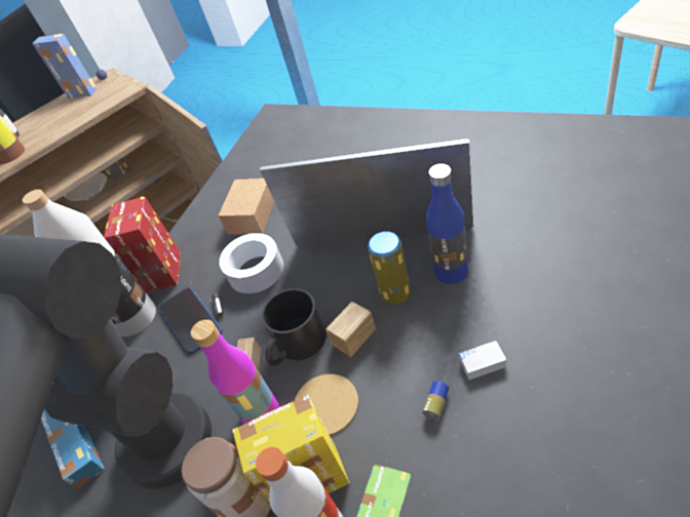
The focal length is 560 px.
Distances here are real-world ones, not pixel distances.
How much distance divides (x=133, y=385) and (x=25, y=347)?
0.165 meters

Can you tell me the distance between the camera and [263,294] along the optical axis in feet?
3.441

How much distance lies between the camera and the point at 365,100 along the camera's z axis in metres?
2.704

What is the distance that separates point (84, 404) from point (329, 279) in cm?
46.7

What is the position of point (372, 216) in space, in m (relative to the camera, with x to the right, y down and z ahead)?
(0.050, -0.077, 1.026)

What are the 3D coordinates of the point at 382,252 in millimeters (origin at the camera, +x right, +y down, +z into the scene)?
(59, -9, 872)

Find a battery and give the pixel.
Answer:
[435,400]

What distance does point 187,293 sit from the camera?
3.547 feet

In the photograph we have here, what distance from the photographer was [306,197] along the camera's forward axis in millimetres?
988

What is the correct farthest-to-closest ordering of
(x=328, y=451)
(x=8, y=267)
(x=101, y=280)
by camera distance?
(x=328, y=451) → (x=101, y=280) → (x=8, y=267)

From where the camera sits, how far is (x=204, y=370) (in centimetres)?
96.1

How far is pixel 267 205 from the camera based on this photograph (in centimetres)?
118.7

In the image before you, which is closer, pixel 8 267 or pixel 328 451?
pixel 8 267

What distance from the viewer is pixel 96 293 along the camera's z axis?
641 millimetres

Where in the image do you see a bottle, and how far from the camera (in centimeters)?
(294, 487), 60.6 centimeters

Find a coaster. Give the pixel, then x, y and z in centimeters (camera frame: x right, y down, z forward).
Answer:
(332, 400), at (-2.0, 21.9, 86.6)

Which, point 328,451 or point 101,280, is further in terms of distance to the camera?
point 328,451

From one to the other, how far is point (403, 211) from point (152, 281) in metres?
0.502

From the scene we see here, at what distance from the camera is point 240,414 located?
82.7 centimetres

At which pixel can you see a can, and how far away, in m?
(389, 268), 0.892 m

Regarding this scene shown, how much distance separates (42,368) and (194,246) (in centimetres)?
61.7
